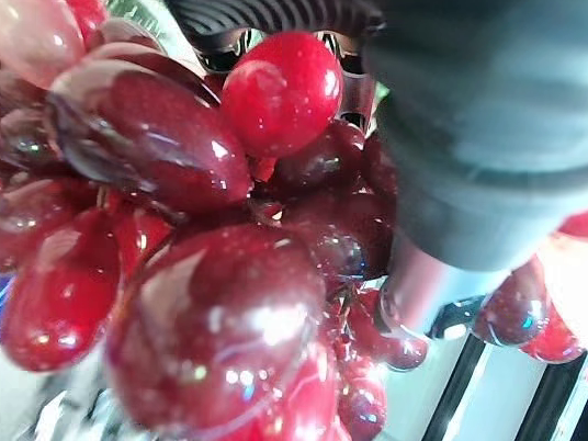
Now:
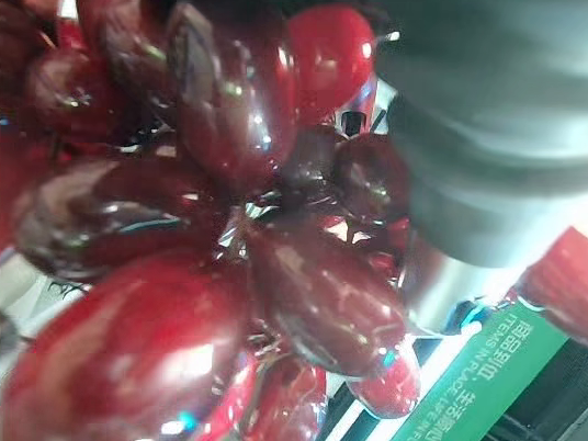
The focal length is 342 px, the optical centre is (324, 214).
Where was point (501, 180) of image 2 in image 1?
moved
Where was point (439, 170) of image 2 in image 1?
moved
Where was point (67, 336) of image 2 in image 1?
on the gripper
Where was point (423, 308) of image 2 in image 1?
on the gripper
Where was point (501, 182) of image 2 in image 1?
moved
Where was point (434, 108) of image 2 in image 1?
on the gripper
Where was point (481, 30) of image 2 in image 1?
on the gripper
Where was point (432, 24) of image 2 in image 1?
on the gripper
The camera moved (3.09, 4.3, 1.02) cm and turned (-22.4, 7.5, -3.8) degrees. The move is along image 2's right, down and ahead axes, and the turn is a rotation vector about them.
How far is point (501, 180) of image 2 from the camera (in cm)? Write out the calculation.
Match in image 1: it moved, so can't triangulate
Depth by eye ≈ 5.7 cm
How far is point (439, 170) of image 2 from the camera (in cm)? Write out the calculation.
Match in image 1: it moved, so can't triangulate
Depth by eye ≈ 6.0 cm
